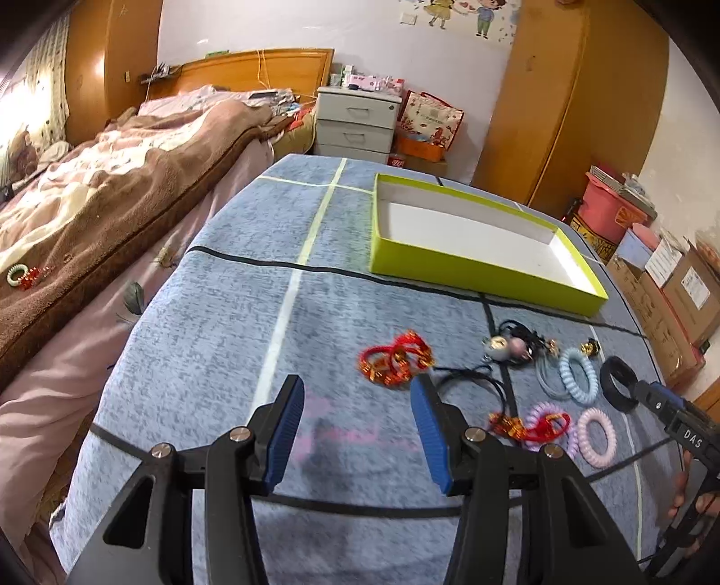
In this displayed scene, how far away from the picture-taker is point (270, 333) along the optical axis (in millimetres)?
166

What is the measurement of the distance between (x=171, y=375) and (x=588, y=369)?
0.319 m

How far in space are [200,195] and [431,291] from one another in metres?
0.515

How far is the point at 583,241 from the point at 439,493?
1.734 ft

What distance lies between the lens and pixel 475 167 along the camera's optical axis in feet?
5.157

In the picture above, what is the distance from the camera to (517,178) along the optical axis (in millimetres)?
1014

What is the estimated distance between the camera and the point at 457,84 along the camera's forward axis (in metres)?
1.187

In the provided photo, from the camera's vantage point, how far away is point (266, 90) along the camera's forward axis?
1.140 meters

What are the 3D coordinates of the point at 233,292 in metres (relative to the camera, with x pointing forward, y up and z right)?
(0.180, 0.012, -0.085)

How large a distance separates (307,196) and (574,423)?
34.2 centimetres

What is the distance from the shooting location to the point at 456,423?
8.3cm

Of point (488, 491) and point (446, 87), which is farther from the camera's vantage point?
point (446, 87)

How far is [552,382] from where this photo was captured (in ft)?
0.564

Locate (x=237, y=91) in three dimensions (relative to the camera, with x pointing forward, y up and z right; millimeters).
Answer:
(1224, 1387, -747)

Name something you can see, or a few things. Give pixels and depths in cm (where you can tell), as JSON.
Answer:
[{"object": "black wristband", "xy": [618, 387]}, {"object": "brown blanket", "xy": [112, 180]}, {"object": "small bracelet", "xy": [22, 275]}, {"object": "empty lime-green box", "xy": [472, 265], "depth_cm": 20.3}, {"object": "light-blue coil ring", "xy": [578, 375]}, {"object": "red knotted cord bracelet", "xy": [396, 357]}]

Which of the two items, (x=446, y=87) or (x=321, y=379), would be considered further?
(x=446, y=87)

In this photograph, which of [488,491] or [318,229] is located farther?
[318,229]

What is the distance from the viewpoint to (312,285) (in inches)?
7.87
